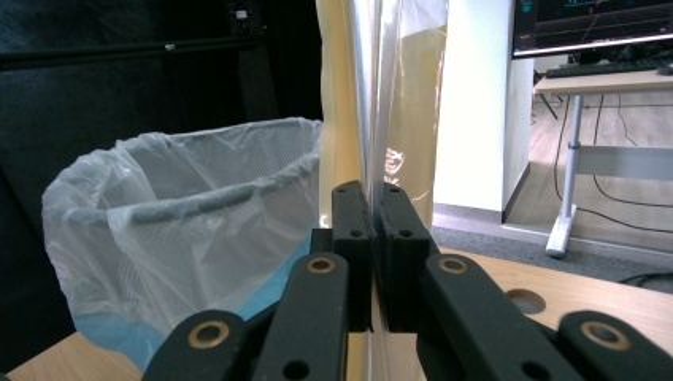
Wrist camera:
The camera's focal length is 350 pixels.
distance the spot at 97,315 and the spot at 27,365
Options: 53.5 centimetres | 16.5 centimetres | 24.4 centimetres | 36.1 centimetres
36.1 centimetres
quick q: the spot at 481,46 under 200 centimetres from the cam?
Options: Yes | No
Yes
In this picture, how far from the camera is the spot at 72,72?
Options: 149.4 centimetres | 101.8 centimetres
101.8 centimetres
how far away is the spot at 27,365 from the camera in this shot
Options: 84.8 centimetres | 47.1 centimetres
47.1 centimetres
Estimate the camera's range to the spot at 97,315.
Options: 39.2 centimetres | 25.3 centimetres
25.3 centimetres
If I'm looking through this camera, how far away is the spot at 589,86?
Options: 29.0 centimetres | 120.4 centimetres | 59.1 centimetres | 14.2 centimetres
120.4 centimetres
